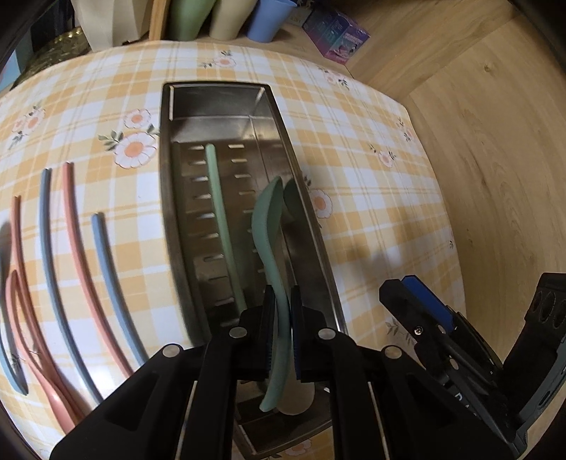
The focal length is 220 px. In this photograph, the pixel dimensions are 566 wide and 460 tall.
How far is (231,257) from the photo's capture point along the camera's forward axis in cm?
15.6

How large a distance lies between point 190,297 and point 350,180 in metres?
0.21

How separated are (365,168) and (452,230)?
27.5 centimetres

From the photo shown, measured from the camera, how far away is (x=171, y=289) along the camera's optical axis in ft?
0.44

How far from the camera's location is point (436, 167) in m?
0.38

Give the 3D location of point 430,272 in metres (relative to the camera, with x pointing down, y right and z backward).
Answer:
(0.056, 0.224, -0.269)

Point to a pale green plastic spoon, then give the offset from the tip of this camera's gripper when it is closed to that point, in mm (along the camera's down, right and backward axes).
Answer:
(263, 231), offset (-37, -10, 11)

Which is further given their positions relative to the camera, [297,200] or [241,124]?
[241,124]

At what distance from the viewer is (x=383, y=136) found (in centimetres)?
30.9

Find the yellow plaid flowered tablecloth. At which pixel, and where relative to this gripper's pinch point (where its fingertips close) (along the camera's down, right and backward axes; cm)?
(371, 116), offset (-24.2, 15.8, -18.5)

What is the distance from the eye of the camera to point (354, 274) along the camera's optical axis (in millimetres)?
202

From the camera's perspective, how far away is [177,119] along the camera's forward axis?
0.16m

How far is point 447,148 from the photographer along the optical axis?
13.41 inches

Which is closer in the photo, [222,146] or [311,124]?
[222,146]

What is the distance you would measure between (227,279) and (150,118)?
0.16 metres

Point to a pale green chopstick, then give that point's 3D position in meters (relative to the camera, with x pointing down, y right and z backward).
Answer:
[221,216], at (-0.014, -0.045, -0.158)

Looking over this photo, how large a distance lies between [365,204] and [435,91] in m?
0.40

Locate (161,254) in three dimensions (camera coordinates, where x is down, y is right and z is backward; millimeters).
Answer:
(13, -85, -137)

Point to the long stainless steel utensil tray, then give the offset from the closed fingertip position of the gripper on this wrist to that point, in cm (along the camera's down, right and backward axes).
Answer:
[319,243], offset (-2.9, 2.6, -1.1)

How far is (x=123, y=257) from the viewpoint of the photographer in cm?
12.4
